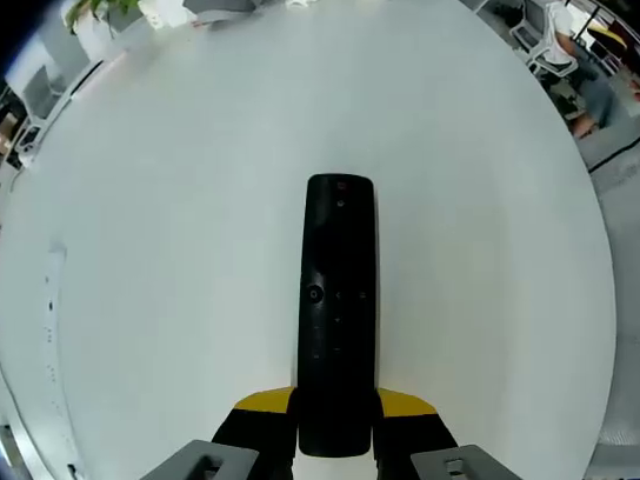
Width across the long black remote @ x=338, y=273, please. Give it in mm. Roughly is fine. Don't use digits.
thirty-four millimetres
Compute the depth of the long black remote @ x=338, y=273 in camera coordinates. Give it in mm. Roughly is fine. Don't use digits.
one hundred fourteen millimetres
